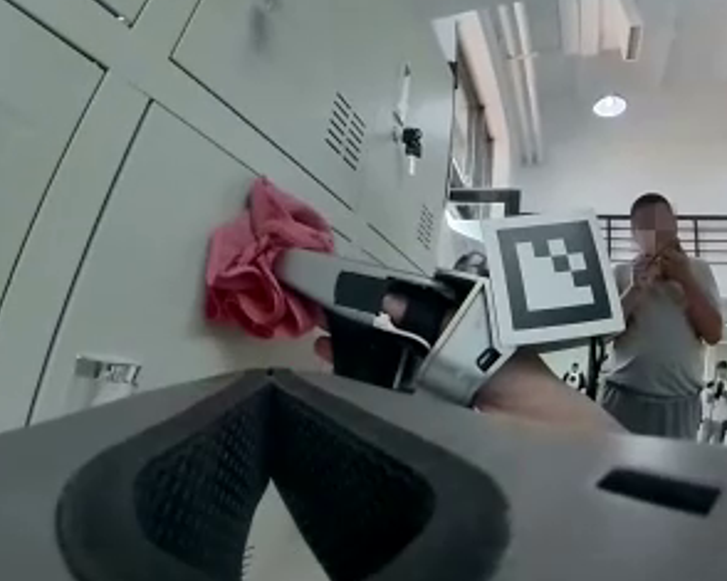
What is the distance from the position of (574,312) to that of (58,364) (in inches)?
10.07

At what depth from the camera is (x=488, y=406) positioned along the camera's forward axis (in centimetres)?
19.8

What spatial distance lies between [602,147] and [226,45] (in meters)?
5.940

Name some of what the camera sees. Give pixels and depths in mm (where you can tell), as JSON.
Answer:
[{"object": "cloth", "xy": [260, 265], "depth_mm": 235}, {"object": "person", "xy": [663, 315]}]

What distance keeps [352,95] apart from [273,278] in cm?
24.7

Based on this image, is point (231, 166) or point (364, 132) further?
point (364, 132)

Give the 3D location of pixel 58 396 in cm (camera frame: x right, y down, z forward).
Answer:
(-15.0, 6.5, 15.4)

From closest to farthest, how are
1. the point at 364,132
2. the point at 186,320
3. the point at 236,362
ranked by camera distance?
the point at 186,320
the point at 236,362
the point at 364,132

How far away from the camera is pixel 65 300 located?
152 millimetres

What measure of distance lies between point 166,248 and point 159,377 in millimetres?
82

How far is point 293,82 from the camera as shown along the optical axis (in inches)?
10.94

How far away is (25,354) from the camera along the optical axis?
136 mm

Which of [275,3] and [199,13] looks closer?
[199,13]

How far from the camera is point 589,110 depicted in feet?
15.200

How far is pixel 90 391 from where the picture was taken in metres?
0.171

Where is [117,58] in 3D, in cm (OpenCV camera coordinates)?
(-12.7, -12.1, 14.2)

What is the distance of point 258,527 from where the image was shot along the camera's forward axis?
0.340 meters

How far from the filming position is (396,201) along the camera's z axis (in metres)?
0.507
